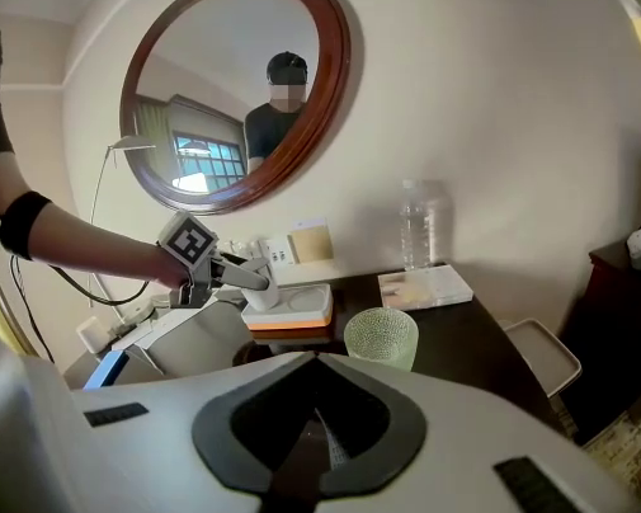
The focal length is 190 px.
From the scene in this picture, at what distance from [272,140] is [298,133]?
72 mm

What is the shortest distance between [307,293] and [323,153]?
323 mm

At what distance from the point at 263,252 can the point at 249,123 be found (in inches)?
13.46

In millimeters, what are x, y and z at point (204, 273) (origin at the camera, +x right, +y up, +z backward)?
(-181, -27, -272)

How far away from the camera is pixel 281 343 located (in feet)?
1.10

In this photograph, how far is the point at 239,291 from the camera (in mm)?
576

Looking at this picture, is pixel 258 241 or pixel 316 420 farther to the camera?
pixel 258 241

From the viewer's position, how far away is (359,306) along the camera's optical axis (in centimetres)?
38.8

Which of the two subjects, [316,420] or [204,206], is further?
[204,206]

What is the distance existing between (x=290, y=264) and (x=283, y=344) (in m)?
0.24

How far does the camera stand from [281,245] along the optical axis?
0.51m

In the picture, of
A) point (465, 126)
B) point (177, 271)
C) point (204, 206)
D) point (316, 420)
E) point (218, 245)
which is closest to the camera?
point (316, 420)

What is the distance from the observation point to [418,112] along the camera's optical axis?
13.43 inches

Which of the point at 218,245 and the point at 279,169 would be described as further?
the point at 218,245

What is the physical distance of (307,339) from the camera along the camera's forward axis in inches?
13.12

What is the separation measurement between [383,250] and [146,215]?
83.5 cm

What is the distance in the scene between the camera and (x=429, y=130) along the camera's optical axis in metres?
0.35

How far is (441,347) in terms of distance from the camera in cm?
24.6

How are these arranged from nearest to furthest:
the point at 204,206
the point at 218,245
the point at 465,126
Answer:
the point at 465,126 → the point at 204,206 → the point at 218,245

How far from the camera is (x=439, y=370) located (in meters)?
0.21

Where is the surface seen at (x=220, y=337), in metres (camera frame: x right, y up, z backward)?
(-0.223, -0.181, -0.379)

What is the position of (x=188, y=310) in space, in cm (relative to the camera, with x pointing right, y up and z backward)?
(-41.0, -16.9, -51.3)

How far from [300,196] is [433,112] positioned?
0.37 meters
